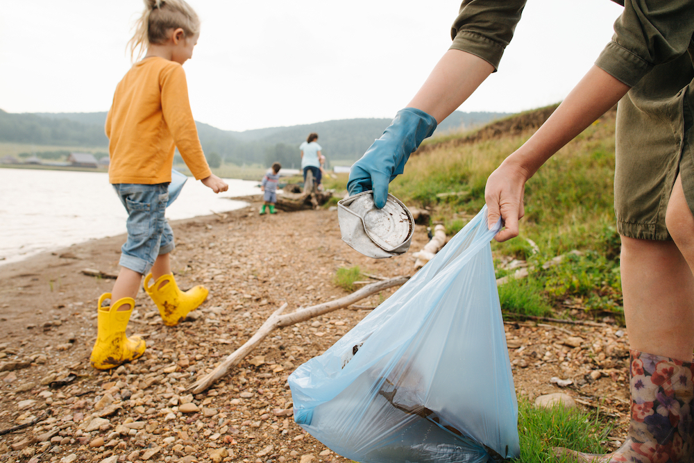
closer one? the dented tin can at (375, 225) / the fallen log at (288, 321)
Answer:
The dented tin can.
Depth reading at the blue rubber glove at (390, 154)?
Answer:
0.748 m.
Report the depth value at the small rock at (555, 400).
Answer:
0.987 m.
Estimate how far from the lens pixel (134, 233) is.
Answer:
1.249 m.
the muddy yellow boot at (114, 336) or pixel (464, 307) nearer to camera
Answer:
Pixel (464, 307).
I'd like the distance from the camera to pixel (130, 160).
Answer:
1.251 m.
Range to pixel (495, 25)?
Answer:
0.767 m.
